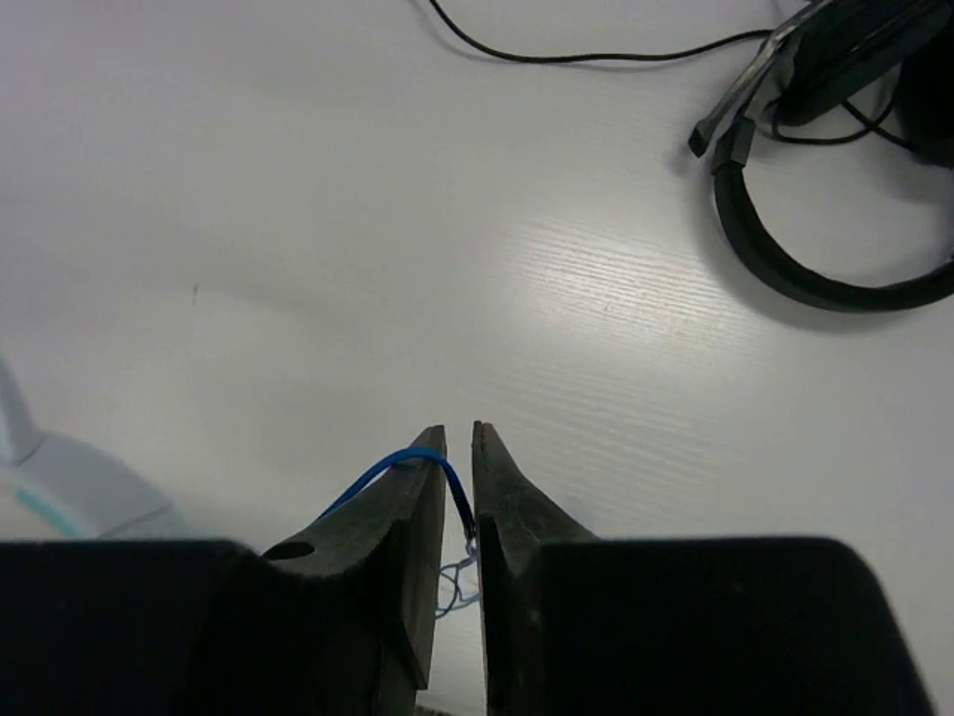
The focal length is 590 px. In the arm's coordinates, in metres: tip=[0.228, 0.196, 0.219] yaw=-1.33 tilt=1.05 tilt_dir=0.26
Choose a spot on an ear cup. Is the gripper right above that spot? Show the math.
Ear cup: pixel (859, 38)
Going straight down, the gripper lands at: (486, 454)
Offset right in the picture ~ 0.195 m
Offset up in the picture ~ 0.203 m
Picture right, in the arm's axes = (cos(yaw), sin(yaw)) = (cos(-1.33), sin(-1.33)) = (0.238, -0.971)
Picture up, in the arm's axes = (-sin(yaw), cos(yaw)) = (0.971, 0.238)
Move = offset right * picture right + offset up * picture up = 0.195 * (0.238, -0.971) + 0.203 * (0.971, 0.238) = (0.244, -0.141) m
New position = tip + move = (0.228, 0.196) + (0.244, -0.141) = (0.472, 0.055) m
Distance to move = sqrt(0.244**2 + (-0.141)**2) = 0.282 m
Lined up (within 0.02 m)? 0.282 >= 0.02, so no
